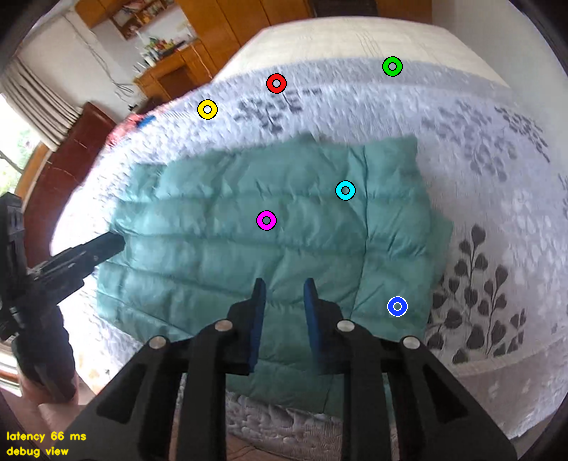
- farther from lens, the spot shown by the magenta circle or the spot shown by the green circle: the spot shown by the green circle
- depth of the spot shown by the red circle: 40.0 cm
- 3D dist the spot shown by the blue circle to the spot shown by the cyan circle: 11.5 cm
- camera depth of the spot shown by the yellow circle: 44.0 cm
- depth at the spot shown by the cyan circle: 20.0 cm
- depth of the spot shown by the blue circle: 14.5 cm
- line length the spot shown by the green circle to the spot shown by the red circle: 27.0 cm
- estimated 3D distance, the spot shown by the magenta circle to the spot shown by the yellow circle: 40.5 cm
